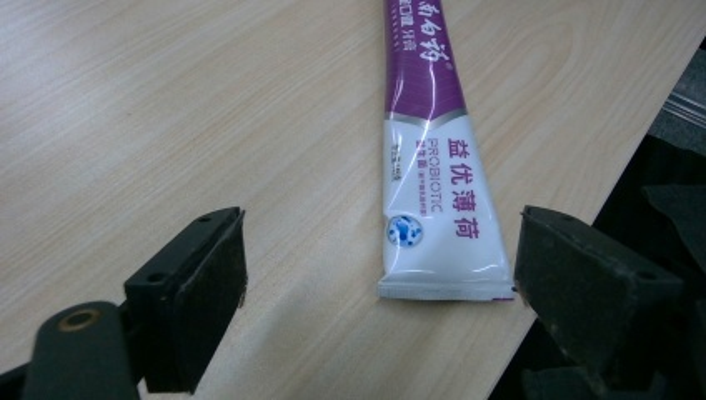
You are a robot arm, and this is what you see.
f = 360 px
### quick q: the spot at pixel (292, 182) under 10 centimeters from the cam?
no

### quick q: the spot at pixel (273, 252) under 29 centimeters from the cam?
yes

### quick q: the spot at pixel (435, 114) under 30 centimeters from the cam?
yes

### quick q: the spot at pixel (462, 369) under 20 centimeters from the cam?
yes

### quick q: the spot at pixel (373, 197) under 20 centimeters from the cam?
yes

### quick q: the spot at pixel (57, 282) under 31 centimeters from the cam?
yes

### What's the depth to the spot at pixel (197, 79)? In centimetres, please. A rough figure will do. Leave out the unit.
18

